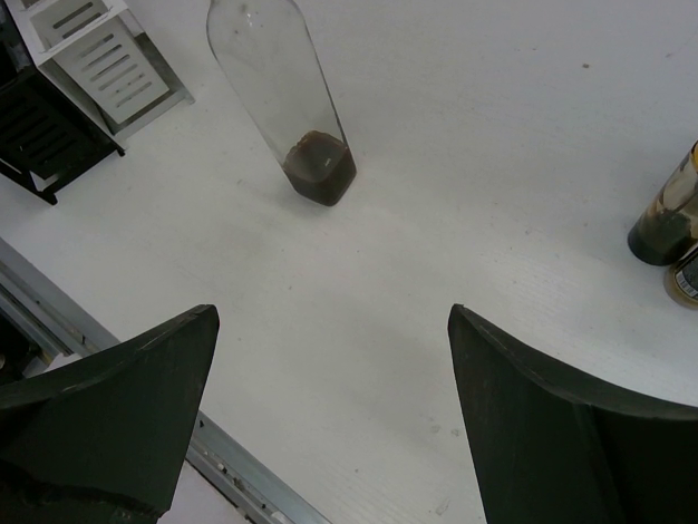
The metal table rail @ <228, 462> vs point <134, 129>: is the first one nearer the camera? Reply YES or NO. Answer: YES
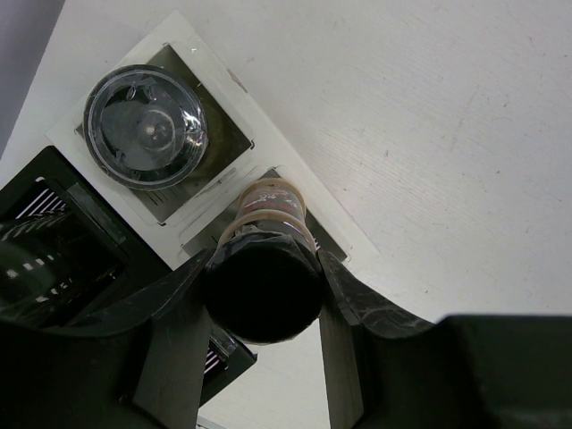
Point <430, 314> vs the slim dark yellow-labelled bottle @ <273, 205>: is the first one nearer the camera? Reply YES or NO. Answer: NO
